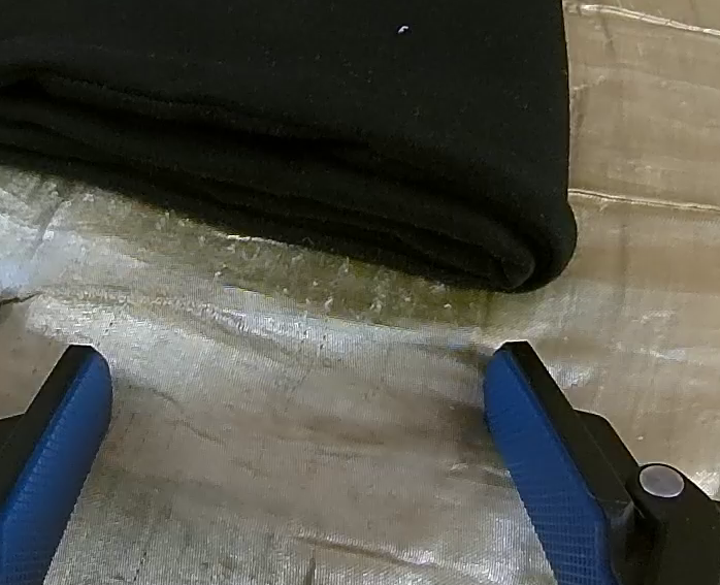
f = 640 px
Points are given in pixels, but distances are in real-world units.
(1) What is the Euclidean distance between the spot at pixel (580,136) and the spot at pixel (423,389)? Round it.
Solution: Around 3 inches.
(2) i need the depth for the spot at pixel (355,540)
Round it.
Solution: Around 4 inches.
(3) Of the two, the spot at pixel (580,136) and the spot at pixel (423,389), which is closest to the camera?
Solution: The spot at pixel (423,389).
